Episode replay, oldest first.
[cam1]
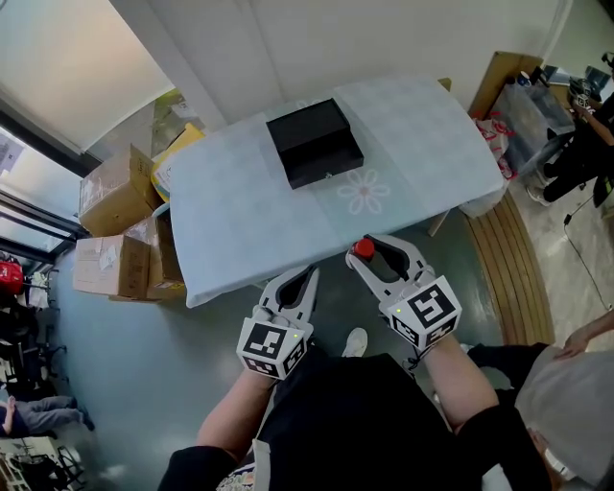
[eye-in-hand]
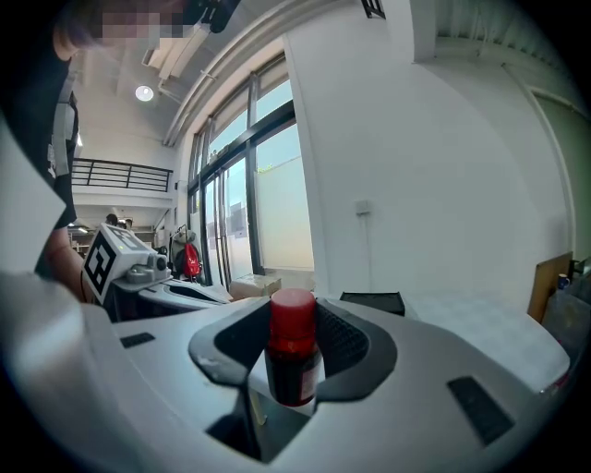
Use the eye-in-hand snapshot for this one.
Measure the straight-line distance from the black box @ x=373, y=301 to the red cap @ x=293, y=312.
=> roughly 54.0 cm
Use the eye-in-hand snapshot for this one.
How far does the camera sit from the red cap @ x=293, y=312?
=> roughly 8.3 cm
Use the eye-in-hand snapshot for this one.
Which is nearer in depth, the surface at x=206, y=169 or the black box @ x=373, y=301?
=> the black box @ x=373, y=301
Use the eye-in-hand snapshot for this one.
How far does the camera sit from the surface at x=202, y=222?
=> roughly 254.0 cm
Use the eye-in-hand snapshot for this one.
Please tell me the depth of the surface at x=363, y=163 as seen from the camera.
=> roughly 80.4 cm
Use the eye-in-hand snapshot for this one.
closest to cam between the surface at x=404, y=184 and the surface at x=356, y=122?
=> the surface at x=404, y=184
